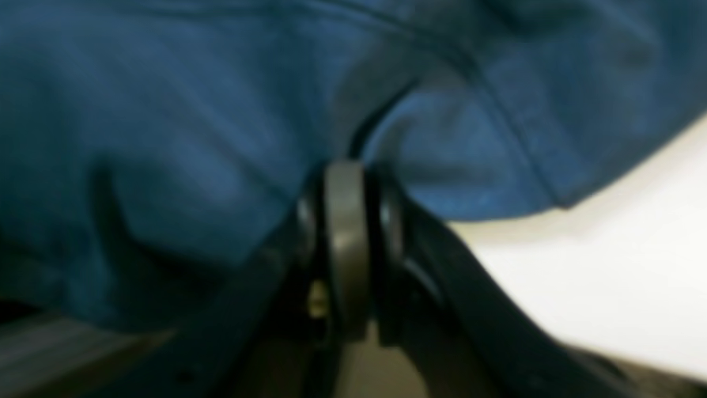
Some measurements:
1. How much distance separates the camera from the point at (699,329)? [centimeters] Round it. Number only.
10
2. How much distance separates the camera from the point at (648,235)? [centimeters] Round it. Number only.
10
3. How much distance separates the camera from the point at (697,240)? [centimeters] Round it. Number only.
10
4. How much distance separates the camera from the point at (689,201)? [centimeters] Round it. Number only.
10
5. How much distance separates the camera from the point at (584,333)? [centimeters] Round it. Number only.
10
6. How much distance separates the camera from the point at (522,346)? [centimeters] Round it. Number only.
6
